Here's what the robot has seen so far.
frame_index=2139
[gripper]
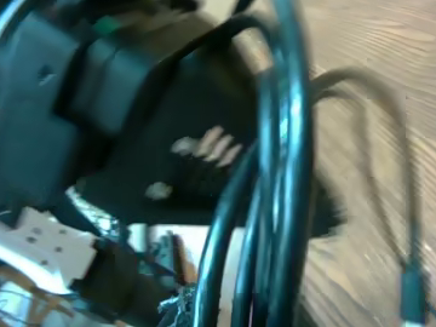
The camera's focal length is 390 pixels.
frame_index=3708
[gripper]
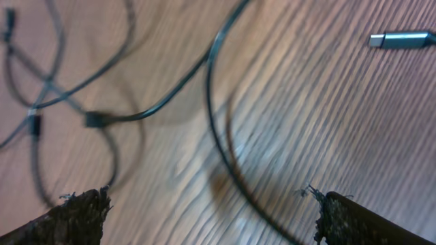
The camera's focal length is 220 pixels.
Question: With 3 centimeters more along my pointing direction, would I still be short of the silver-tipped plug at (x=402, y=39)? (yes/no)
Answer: yes

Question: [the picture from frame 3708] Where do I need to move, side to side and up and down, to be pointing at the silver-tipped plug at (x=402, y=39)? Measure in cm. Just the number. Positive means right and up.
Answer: [11.6, 6.1]

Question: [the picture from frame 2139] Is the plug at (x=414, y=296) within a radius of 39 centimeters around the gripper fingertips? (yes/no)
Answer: yes

